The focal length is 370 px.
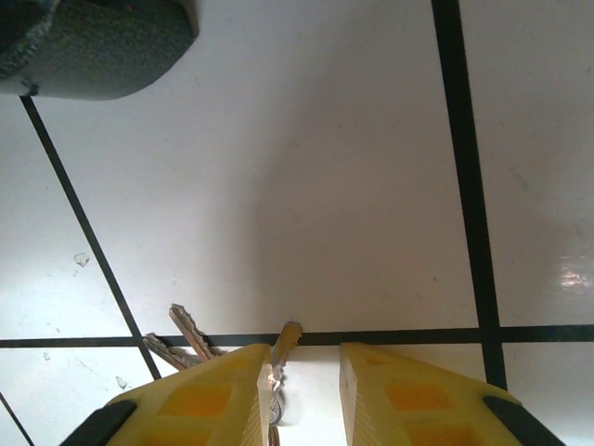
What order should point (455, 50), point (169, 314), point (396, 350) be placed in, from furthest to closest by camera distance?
point (169, 314) → point (396, 350) → point (455, 50)

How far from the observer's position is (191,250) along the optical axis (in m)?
0.09

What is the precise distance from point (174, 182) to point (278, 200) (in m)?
0.03

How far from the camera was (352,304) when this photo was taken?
0.08 meters

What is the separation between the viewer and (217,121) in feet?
0.26

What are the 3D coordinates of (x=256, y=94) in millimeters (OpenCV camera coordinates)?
(-8, -27, 73)

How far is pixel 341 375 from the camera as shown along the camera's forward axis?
3.62 inches

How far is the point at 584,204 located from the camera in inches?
2.43

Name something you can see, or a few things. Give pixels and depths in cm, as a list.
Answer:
- keys (287, 340): 9.3 cm

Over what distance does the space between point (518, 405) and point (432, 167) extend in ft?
0.14

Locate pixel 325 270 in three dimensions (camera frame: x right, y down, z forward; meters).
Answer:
(0.006, 0.010, 0.083)

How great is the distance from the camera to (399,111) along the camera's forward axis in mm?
66

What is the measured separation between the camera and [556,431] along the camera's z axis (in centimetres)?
8.0

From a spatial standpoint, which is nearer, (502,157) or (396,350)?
(502,157)

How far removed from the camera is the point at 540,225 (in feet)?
0.21

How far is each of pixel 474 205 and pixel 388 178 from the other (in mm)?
17

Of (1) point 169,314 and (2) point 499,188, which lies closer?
(2) point 499,188

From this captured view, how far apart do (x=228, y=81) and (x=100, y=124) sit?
0.04 m
